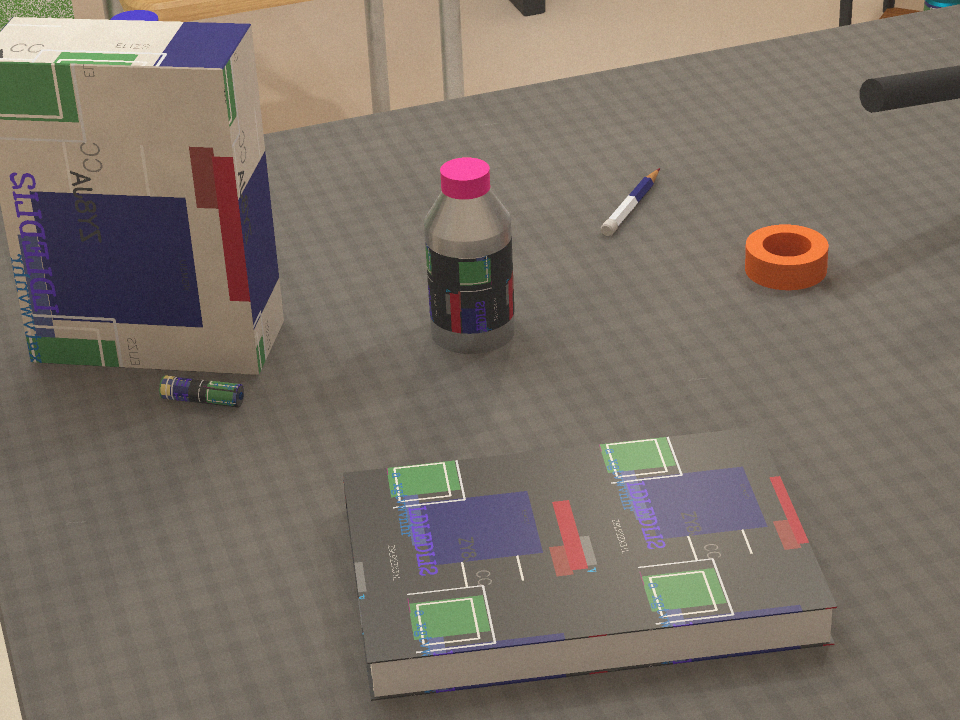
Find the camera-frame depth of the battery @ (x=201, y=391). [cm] 122.9 centimeters
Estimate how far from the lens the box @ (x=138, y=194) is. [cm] 120.4 centimeters
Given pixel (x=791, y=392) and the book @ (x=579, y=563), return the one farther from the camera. Pixel (x=791, y=392)
